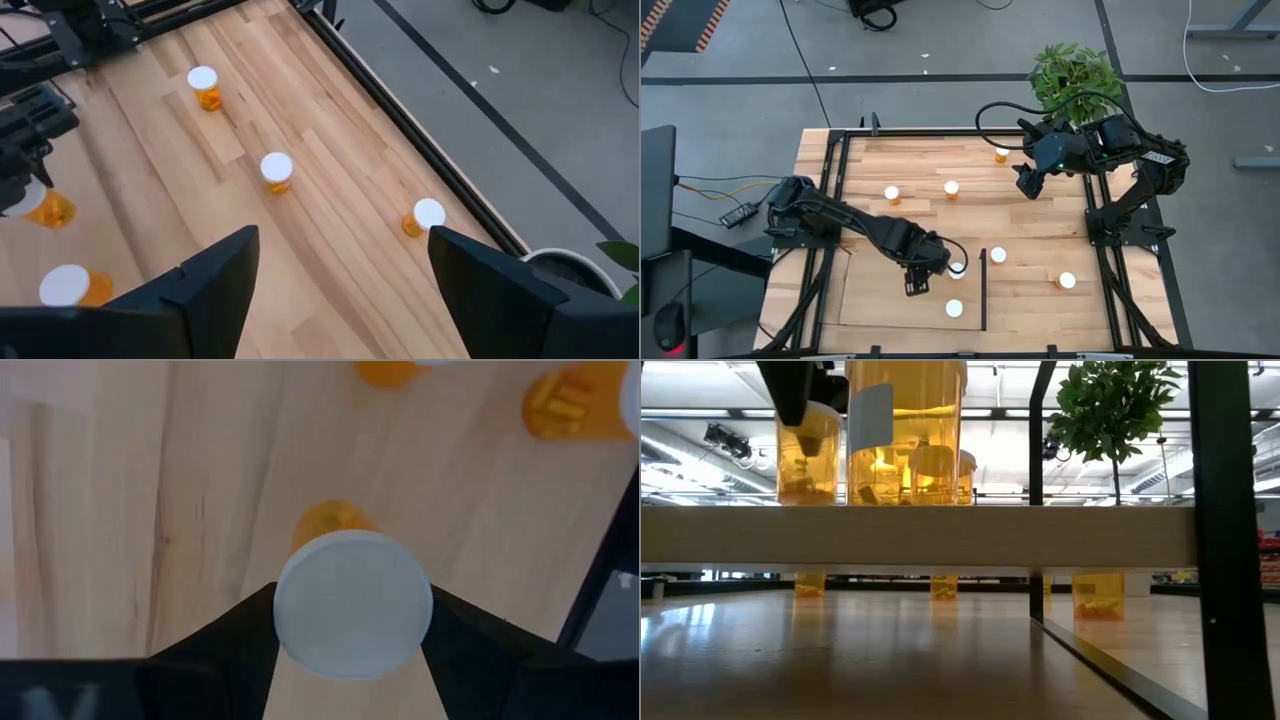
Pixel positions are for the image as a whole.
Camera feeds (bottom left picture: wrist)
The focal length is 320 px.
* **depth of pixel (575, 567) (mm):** 256
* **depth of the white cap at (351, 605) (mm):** 88
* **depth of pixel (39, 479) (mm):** 213
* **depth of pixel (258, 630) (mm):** 77
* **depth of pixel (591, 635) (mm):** 275
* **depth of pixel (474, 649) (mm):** 72
